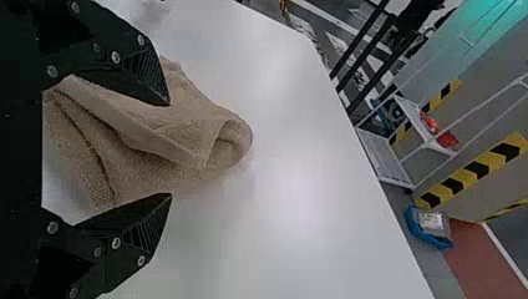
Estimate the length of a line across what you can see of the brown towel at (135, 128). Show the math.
Real size: about 19.1 cm
Opposite edges: (60, 150), (218, 106)
Size in the image = sqrt((218 - 60)^2 + (150 - 106)^2) = 164 px
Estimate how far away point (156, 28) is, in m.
0.482
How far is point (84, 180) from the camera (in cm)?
23.4
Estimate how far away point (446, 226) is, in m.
1.829
